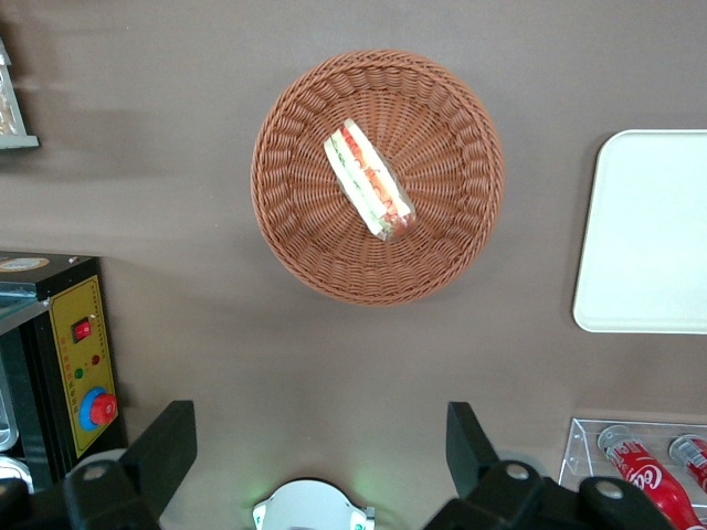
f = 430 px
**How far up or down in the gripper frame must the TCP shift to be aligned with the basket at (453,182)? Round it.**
up 10 cm

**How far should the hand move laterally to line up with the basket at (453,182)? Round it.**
right 13 cm

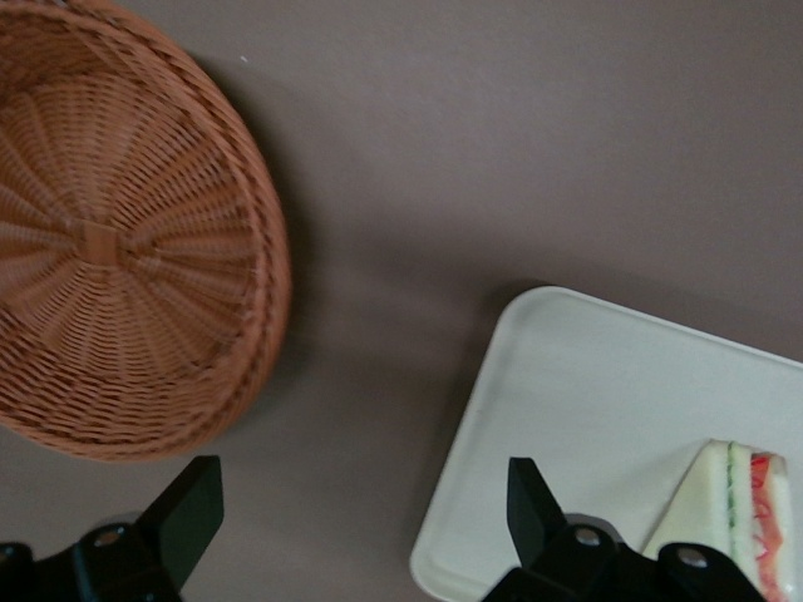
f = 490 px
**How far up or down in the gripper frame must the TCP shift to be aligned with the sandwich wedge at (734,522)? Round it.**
down 10 cm

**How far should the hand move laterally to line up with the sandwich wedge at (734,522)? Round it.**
right 21 cm

